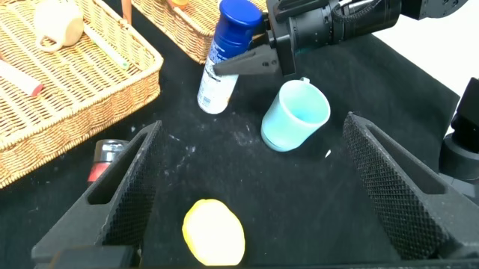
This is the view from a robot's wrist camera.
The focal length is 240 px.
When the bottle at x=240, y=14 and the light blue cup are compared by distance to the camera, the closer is the bottle.
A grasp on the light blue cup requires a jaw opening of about 7.2 cm.
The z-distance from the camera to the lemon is 25.4 cm.
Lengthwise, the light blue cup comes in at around 11.2 cm.
